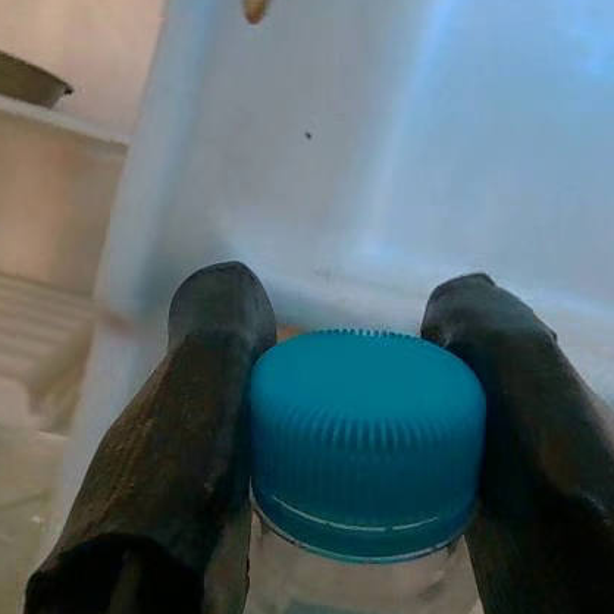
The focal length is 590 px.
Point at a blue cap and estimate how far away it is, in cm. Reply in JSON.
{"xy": [367, 419], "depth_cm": 6.5}
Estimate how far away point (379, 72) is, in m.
0.15
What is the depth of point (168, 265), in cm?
9.8
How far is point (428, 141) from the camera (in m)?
0.15
